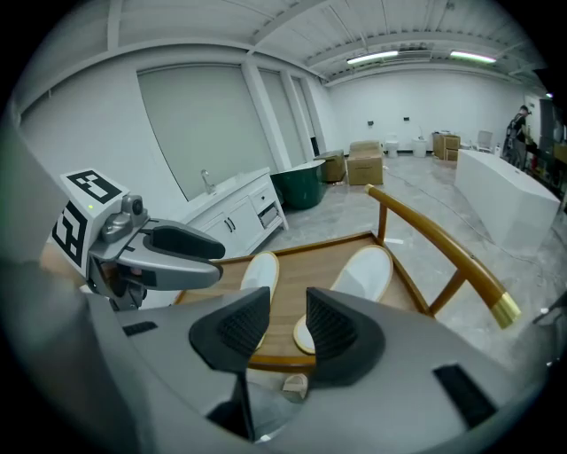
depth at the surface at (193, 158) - 120 cm
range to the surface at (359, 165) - 192 cm
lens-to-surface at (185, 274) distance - 10 cm
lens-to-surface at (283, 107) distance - 216 cm
